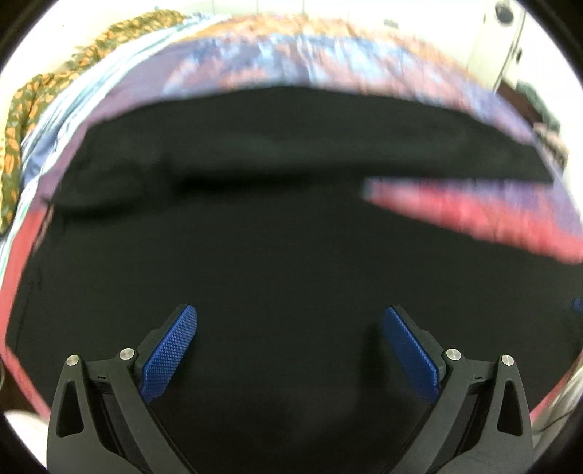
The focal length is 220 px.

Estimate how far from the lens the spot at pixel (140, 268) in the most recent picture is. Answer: I'd say 127 millimetres.
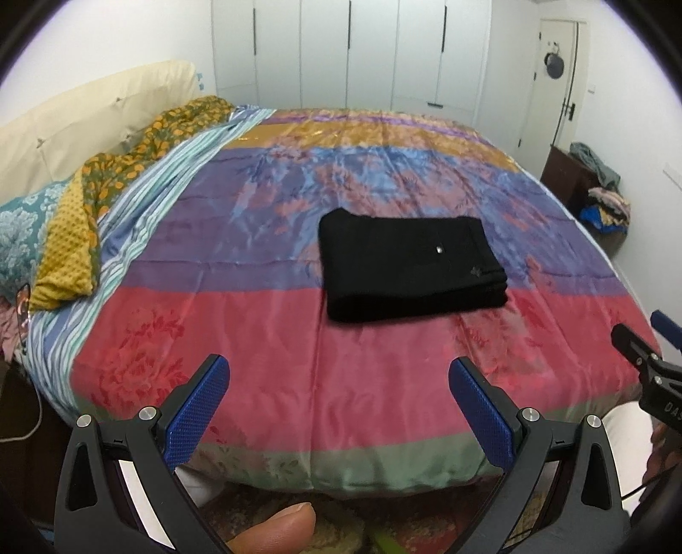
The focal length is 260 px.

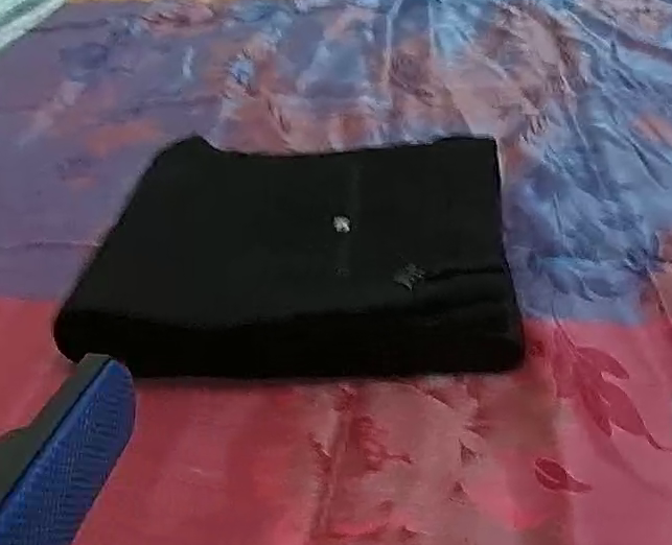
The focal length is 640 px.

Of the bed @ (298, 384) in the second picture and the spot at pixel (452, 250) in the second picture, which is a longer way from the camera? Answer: The spot at pixel (452, 250) in the second picture is deeper.
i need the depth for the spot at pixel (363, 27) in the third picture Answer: The depth is 791 millimetres.
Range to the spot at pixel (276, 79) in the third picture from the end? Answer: Close to 267 millimetres.
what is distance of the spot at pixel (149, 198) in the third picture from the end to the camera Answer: The camera is 156 millimetres from the spot at pixel (149, 198) in the third picture from the end.
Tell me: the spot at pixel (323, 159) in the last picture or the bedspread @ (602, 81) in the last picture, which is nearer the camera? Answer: The spot at pixel (323, 159) in the last picture is nearer.
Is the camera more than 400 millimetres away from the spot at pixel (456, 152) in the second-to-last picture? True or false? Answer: true
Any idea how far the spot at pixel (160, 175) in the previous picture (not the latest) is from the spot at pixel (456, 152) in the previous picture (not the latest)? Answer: About 1062 millimetres.
